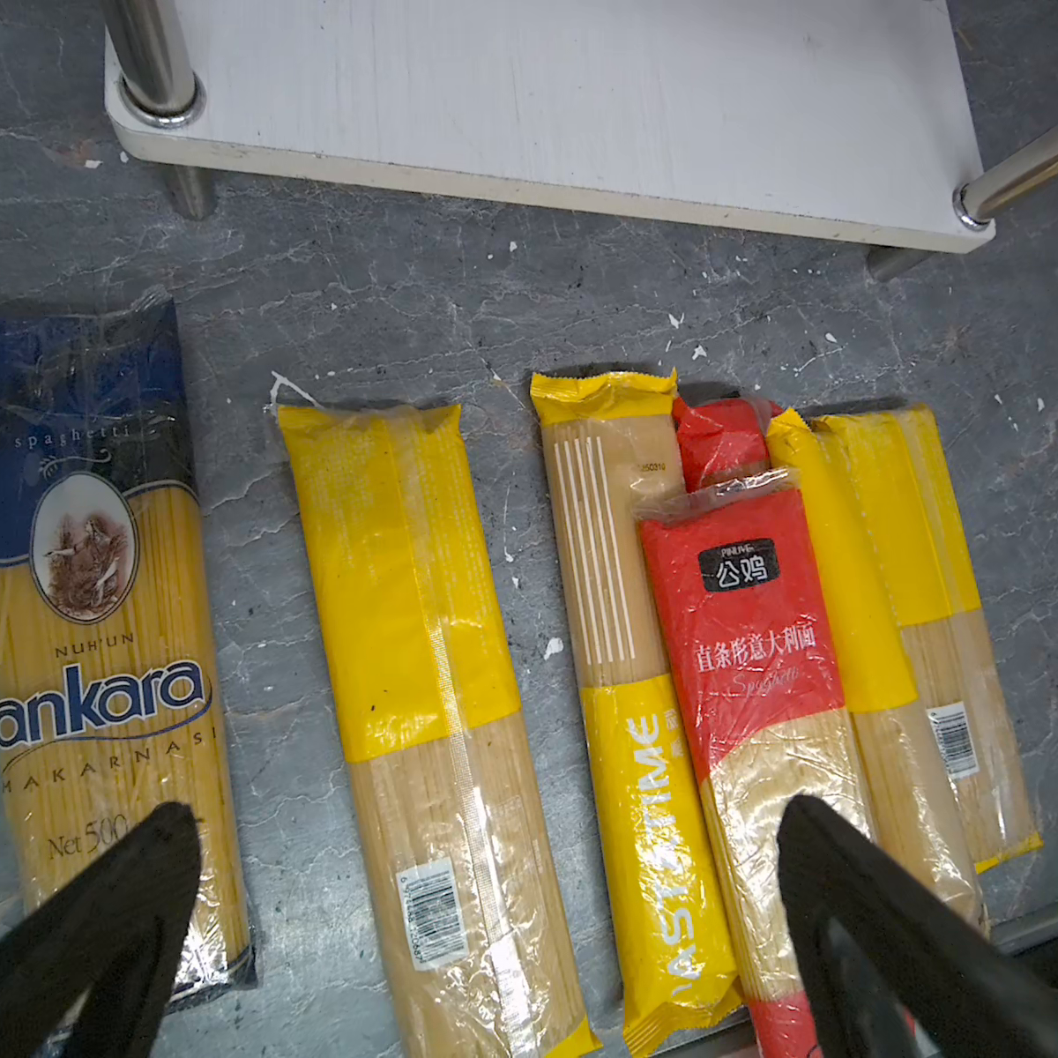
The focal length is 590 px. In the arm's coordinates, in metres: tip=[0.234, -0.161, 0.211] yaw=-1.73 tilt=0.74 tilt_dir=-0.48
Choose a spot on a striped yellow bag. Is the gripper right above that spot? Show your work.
Striped yellow bag: pixel (478, 957)
Spot straight below the gripper: (371, 720)
Offset right in the image ≈ 0.048 m
Offset up in the image ≈ -0.093 m
Image right, in the arm's axes = (cos(yaw), sin(yaw)) = (cos(-1.73), sin(-1.73)) = (-0.159, -0.987)
Image up, in the arm's axes = (-sin(yaw), cos(yaw)) = (0.987, -0.159)
Move = offset right × image right + offset up × image up = 0.048 × (-0.159, -0.987) + (-0.093) × (0.987, -0.159) = (-0.099, -0.033) m
Target = tip + move = (0.234, -0.161) + (-0.099, -0.033) = (0.135, -0.194) m
Distance to move = √((-0.099)² + (-0.033)²) = 0.104 m
Lined up (within 0.02 m)? 0.104 ≥ 0.02, so no
